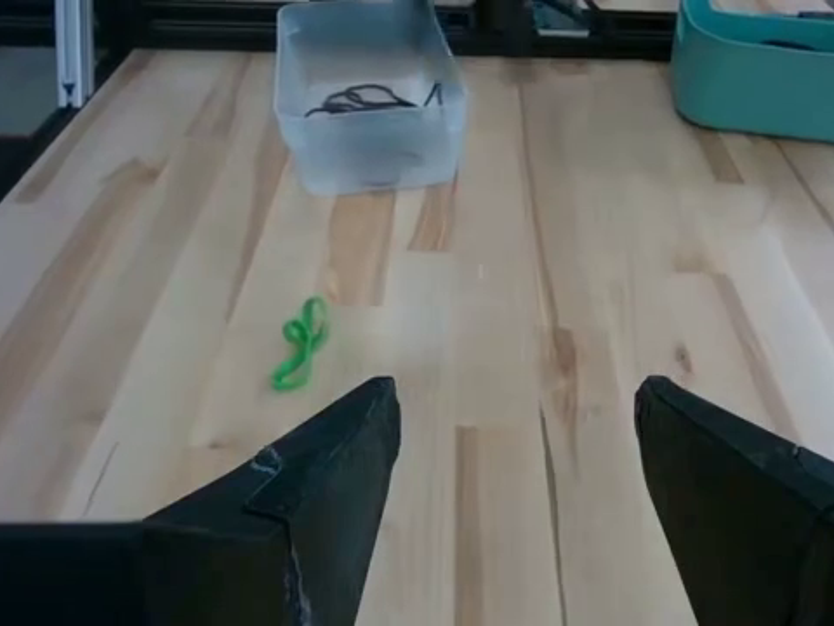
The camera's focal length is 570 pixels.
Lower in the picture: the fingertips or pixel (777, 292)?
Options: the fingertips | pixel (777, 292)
the fingertips

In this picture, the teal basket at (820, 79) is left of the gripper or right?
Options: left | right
right

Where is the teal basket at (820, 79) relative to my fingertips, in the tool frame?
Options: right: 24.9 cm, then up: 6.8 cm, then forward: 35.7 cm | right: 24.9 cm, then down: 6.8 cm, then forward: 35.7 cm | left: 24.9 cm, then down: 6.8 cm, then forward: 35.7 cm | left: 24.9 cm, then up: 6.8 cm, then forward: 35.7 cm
right: 24.9 cm, then up: 6.8 cm, then forward: 35.7 cm

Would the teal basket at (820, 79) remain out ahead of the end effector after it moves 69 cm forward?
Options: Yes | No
No

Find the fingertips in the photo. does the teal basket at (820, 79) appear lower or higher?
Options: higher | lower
higher

